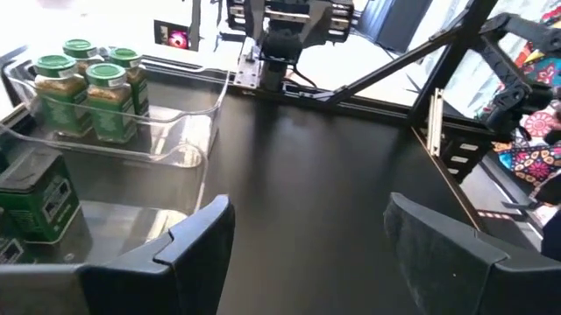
Query: need to line up on the green lid located at <106, 74>, how much each way
Give it in cm.
Result: 24.3 cm left, then 3.6 cm up
Query: For alignment with the green-lidded jar located at <110, 92>, is a left correction of the hand required? Return a boolean.
Result: True
Query: How far ahead of your fingertips is the green lid located at <106, 74>, counting only the way the gripper faces? Give it in cm.
Result: 28.7 cm
